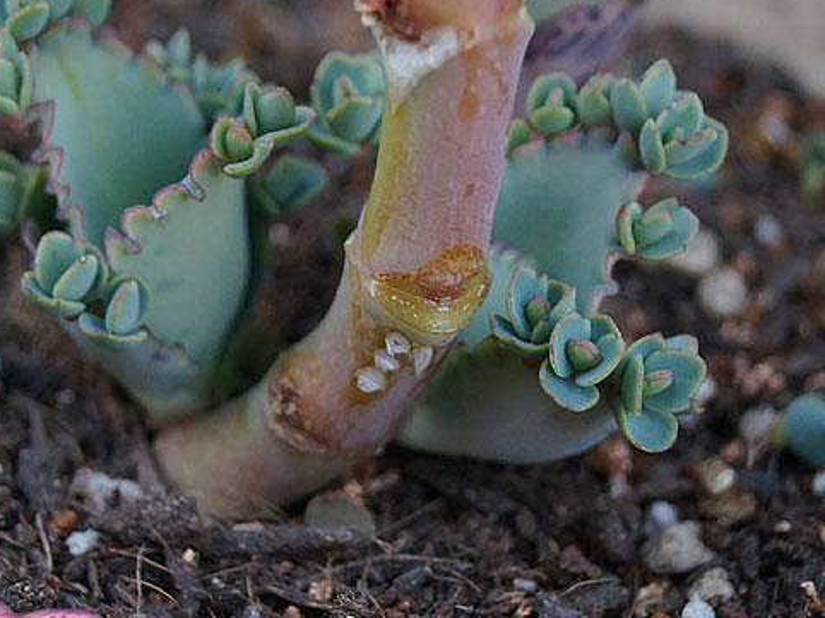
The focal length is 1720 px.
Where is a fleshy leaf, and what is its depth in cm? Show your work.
Position in the image: (117, 124)
Edge pixels: (71, 28), (141, 204)
Span in the image = √((141 - 71)² + (204 - 28)²) = 189 px
Real span ≈ 1.7 cm
Distance = focal length × real span / span in the image = 1720 × 1.7 / 189 = 15.5 cm
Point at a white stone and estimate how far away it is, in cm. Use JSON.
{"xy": [676, 550], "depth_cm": 16.2}
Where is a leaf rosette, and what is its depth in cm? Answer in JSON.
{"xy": [656, 389], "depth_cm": 14.0}
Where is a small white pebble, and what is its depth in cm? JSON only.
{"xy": [105, 490], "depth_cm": 16.0}
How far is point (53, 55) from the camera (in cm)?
15.3
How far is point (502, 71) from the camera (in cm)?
13.1
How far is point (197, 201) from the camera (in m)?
0.148
